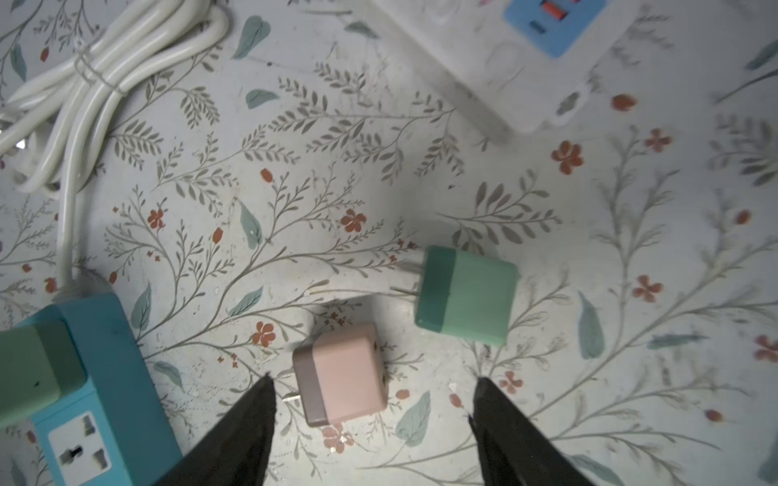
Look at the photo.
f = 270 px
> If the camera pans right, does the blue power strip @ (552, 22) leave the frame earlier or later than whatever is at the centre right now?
later
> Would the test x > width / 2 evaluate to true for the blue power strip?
yes
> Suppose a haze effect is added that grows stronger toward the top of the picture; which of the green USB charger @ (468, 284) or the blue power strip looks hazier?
the blue power strip
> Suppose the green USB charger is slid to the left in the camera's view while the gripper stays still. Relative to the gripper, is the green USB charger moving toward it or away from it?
toward it
